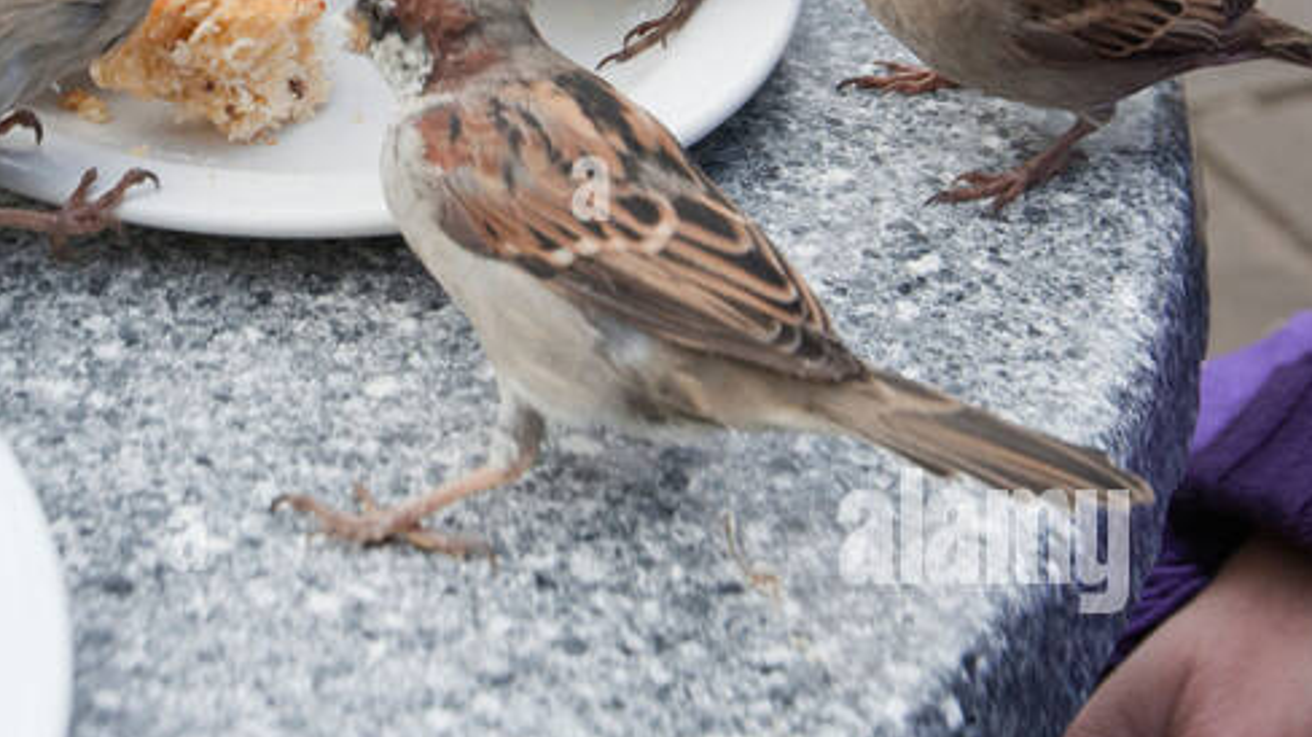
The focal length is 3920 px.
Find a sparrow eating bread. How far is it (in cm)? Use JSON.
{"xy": [614, 273], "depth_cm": 63.7}
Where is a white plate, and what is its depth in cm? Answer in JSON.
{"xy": [364, 103], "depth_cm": 73.3}
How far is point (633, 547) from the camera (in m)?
0.642
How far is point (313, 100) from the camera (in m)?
0.732
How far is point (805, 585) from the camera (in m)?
0.631
